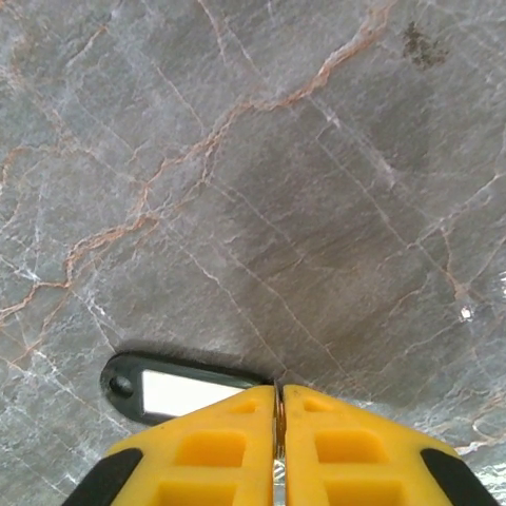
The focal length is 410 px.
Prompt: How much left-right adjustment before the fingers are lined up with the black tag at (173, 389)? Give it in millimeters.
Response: left: 27

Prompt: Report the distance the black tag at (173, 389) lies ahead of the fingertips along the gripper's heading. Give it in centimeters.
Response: 0.9

